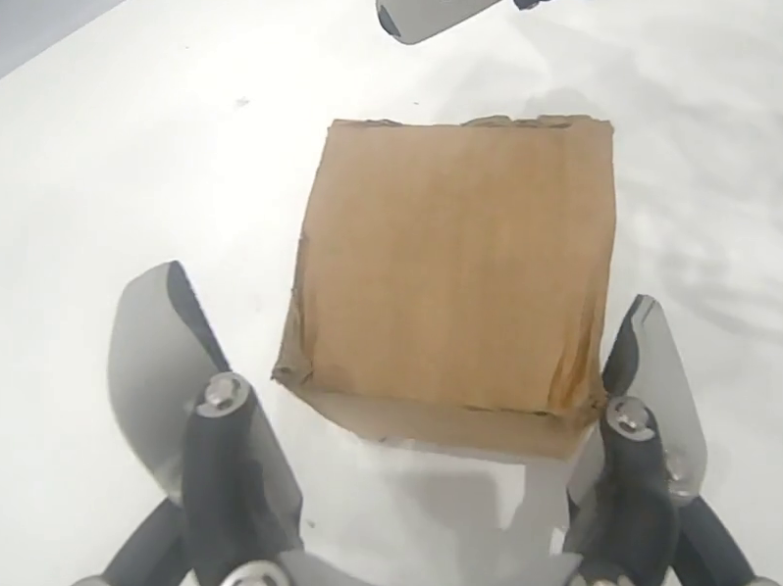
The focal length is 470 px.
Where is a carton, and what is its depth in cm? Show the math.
Position in the image: (454, 285)
Edges: (294, 270), (606, 291)
Apparent span = √((606 − 294)² + (291 − 270)²) = 313 px
True span ≈ 7.5 cm
Depth = focal length × true span ÷ apparent span = 470 × 7.5 ÷ 313 = 11.3 cm
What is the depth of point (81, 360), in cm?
21.7
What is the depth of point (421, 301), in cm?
11.0
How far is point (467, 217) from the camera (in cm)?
11.5
